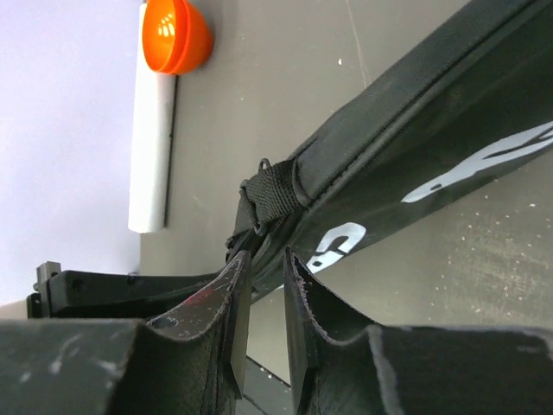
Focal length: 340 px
end effector tip to the black fabric racket bag at pixel (460,112) distance:
9 cm.
